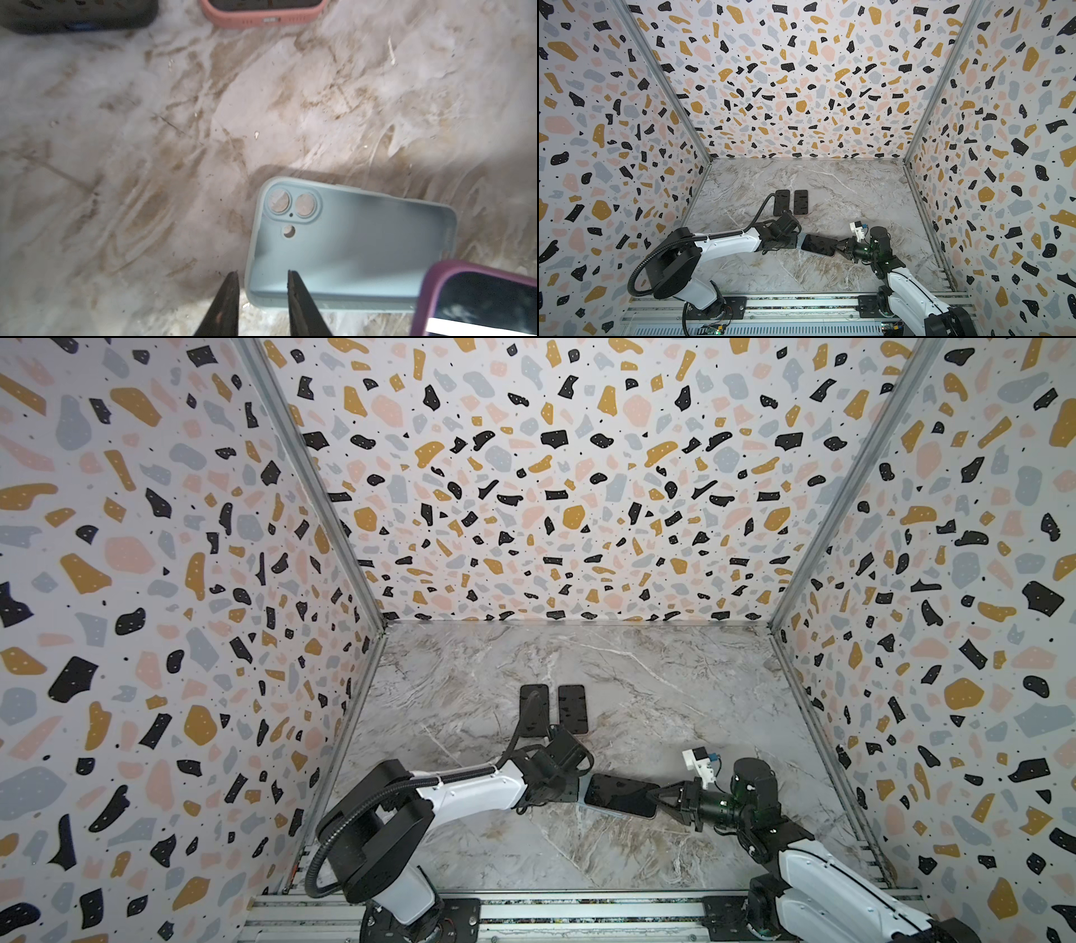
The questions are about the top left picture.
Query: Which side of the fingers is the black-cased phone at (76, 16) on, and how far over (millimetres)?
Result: left 87 millimetres
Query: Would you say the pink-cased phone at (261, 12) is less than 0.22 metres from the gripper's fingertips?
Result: yes
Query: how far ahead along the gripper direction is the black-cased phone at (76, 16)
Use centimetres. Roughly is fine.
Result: around 5 centimetres
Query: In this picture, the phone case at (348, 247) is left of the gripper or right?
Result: right
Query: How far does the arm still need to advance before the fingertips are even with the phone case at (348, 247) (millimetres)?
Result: around 35 millimetres
